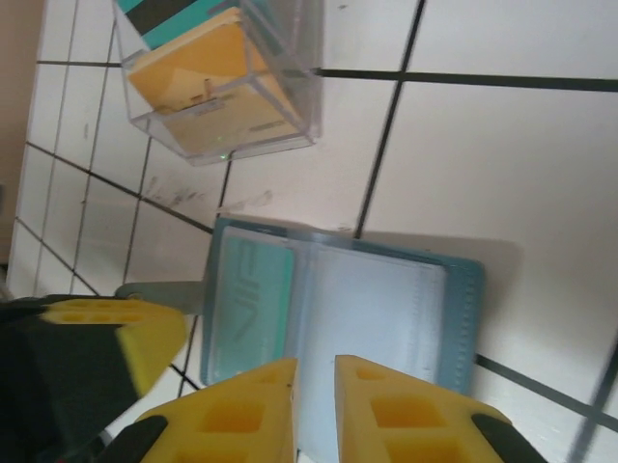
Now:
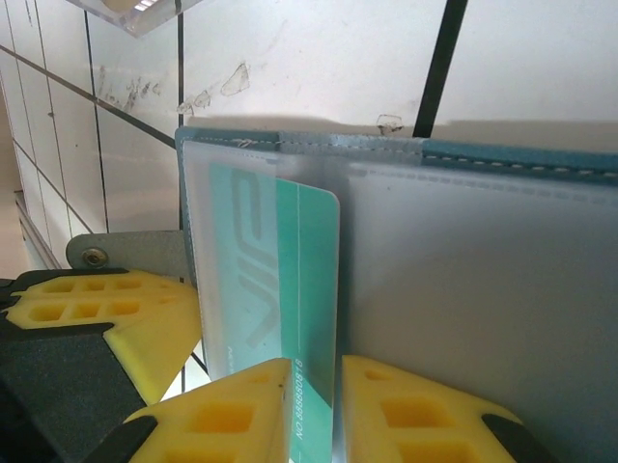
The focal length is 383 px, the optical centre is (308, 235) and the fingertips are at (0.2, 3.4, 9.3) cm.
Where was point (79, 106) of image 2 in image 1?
[120, 199]
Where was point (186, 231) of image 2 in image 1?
[212, 282]
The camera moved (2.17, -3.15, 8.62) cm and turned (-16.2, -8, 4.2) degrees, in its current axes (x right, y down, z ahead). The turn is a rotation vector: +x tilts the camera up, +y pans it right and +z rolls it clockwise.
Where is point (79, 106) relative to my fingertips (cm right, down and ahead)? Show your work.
In image 1: (120, 199)
Lens distortion: small
With the camera's turn undone = (120, 199) rotated by (16.2, 8, -4.2) degrees = (167, 102)
Shift in x = 167 - 79 = 88 px
Pixels from centre = 167 - 308 = -141 px
Depth = (focal length · move right - pixels from centre · move ahead) / shift = (383 · 2.17 - (-141) · 8.62) / 88 = (831.11 - (-1215.42)) / 88 = 2046.53 / 88 = 23.3 cm
Right of the camera ≈ -14.1 cm
Down from the camera ≈ -8.0 cm
From the fingertips = (right, down, depth) - fingertips = (-14.1, -8.0, 23.3) - (0.2, 3.4, 9.3) = (-14.3, -11.4, 14.0) cm
Between the fingers? no
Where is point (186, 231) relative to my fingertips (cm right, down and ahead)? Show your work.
In image 1: (212, 282)
Lens distortion: small
With the camera's turn undone = (212, 282) rotated by (16.2, 8, -4.2) degrees = (267, 178)
Shift in x = 267 - 186 = 81 px
Pixels from centre = 267 - 308 = -41 px
Depth = (focal length · move right - pixels from centre · move ahead) / shift = (383 · 2.17 - (-41) · 8.62) / 81 = (831.11 - (-353.42)) / 81 = 1184.53 / 81 = 14.6 cm
Right of the camera = (x - centre x) · depth / focal length = (186 - 308) · 14.6 / 383 = -4.7 cm
Down from the camera = (y - centre y) · depth / focal length = (231 - 235) · 14.6 / 383 = -0.2 cm
From the fingertips = (right, down, depth) - fingertips = (-4.7, -0.2, 14.6) - (0.2, 3.4, 9.3) = (-4.9, -3.6, 5.3) cm
Between the fingers? no
